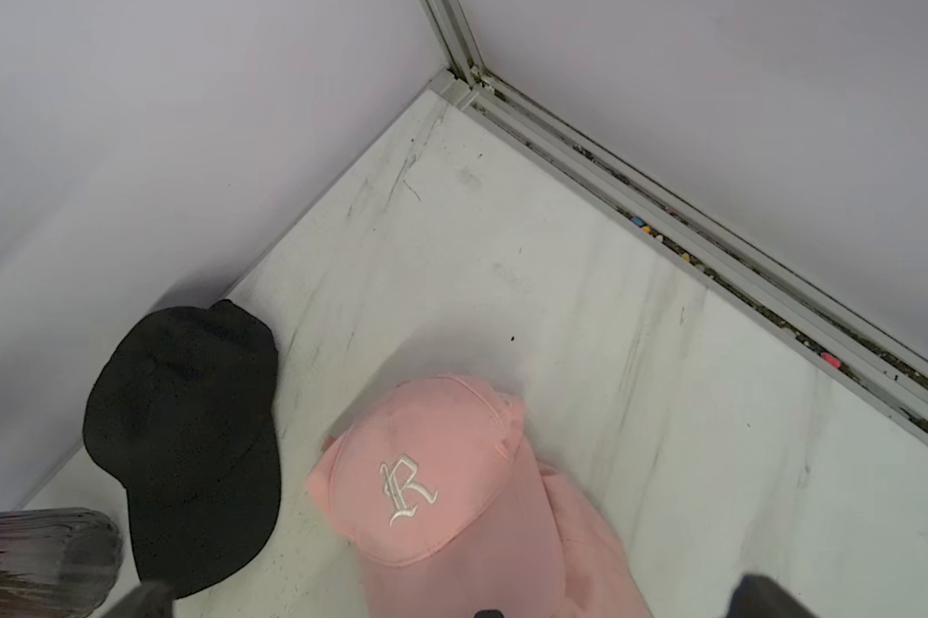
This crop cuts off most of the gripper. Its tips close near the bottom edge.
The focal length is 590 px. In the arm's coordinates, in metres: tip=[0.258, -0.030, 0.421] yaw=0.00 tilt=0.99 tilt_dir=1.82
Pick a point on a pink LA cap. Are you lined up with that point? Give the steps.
Pink LA cap: at (428, 490)
Spot straight below the gripper: (643, 613)
Error right in the image ≈ -0.136 m
Error up in the image ≈ 0.074 m
Image right, in the arm's axes = (cos(yaw), sin(yaw)) = (cos(0.00), sin(0.00)) = (1.000, 0.000)
Image up, in the arm's axes = (-sin(yaw), cos(yaw)) = (0.000, 1.000)
Move = error right · image right + error up · image up = -0.136 · (1.000, 0.000) + 0.074 · (0.000, 1.000) = (-0.136, 0.074) m
Goal = tip + move = (0.258, -0.030) + (-0.136, 0.074) = (0.122, 0.044) m
Length of the move = √((-0.136)² + 0.074²) = 0.155 m
Lined up (within 0.02 m)? 0.155 ≥ 0.02, so no
